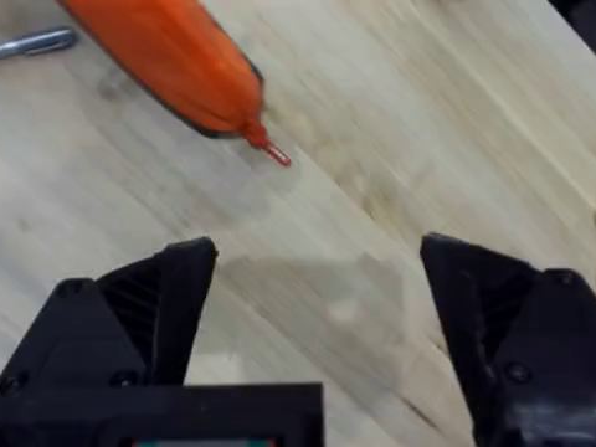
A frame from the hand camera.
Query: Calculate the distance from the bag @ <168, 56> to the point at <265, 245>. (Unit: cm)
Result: 17.5 cm
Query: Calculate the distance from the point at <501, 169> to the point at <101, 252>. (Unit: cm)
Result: 38.9 cm
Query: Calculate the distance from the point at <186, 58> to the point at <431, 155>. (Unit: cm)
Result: 24.9 cm
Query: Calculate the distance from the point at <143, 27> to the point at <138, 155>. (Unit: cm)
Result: 11.3 cm
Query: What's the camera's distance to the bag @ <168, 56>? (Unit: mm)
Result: 327 mm
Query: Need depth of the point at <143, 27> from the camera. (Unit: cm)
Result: 32.1 cm
